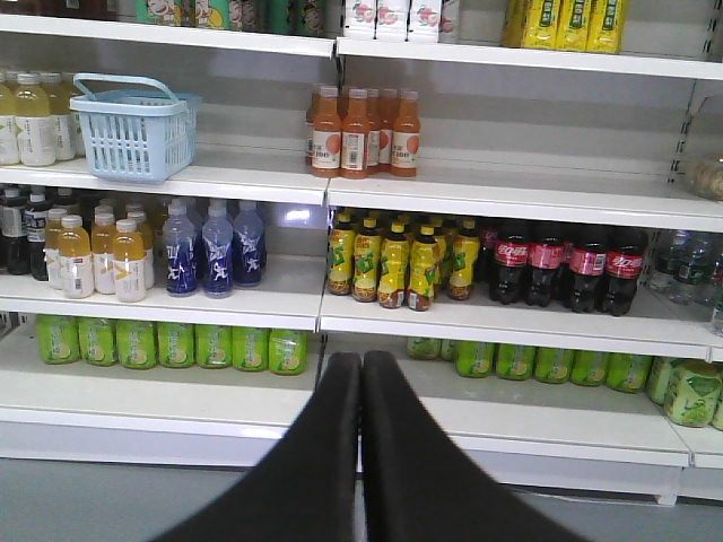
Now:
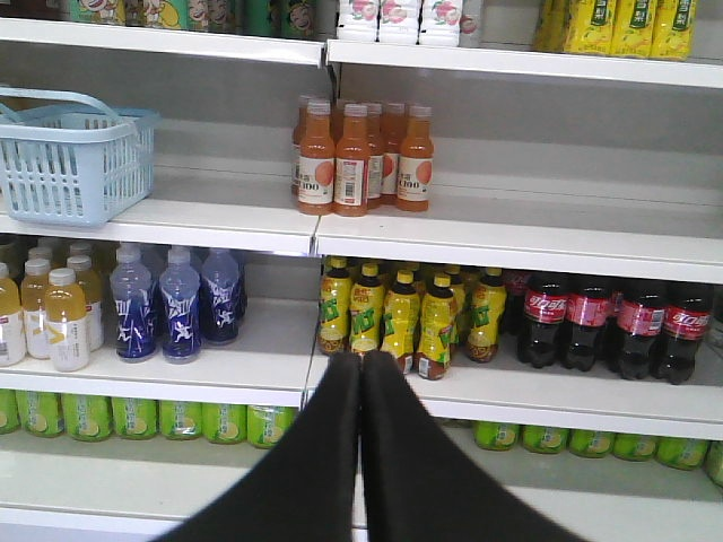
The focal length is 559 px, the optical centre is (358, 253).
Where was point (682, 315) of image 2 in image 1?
[620, 259]
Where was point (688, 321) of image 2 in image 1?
[624, 263]
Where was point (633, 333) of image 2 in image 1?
[581, 274]
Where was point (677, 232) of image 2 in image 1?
[615, 187]
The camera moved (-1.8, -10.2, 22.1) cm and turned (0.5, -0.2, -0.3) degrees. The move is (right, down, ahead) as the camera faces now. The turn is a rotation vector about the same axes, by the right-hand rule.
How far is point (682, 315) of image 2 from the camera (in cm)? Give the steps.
Match in image 1: (620, 259)
Lens distortion: small
Corrected for the turn = (620, 259) rotated by (-0.5, 0.2, 0.3) degrees = (622, 265)
Parallax in x = 622 - 682 = -60 px
Pixels from centre = 622 - 358 = 264 px
Depth = (focal length * move right - pixels from centre * move ahead) / parallax = (559 * (-1.8) - 264 * 22.1) / (-60) = (-1006.2 - 5834.4) / (-60) = -6840.6 / (-60) = 114.0 cm
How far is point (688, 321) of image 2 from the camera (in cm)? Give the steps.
Match in image 1: (624, 263)
Lens distortion: small
Corrected for the turn = (624, 263) rotated by (-0.5, 0.2, 0.3) degrees = (626, 269)
Parallax in x = 626 - 688 = -62 px
Pixels from centre = 626 - 358 = 268 px
Depth = (focal length * move right - pixels from centre * move ahead) / parallax = (559 * (-1.8) - 268 * 22.1) / (-62) = (-1006.2 - 5922.8) / (-62) = -6929 / (-62) = 111.8 cm
